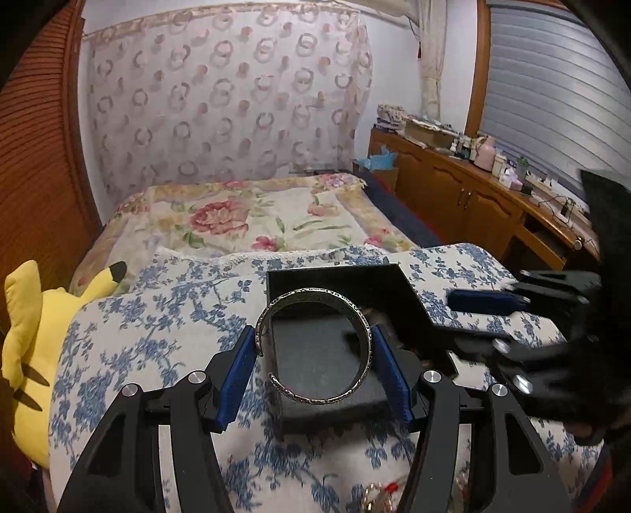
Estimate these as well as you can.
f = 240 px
**Locate the black box and estimate the distance from the camera (centimetres). It may not be in the frame, in which case answer "missing".**
(x=335, y=278), 22.6 cm

**Tell me the depth offset from the blue-flowered cloth at pixel (x=158, y=336) to the surface at (x=229, y=253). (Unit: centimetres)
It may not be in the frame, in which case answer "missing".**
54.9 cm

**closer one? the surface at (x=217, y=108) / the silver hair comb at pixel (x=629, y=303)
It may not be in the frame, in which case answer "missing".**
missing

**Locate a wooden sideboard and estimate the distance from the camera (centimetres). It may not be in the frame, in which case answer "missing".**
(x=454, y=186), 128.7 cm

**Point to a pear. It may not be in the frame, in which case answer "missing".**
missing

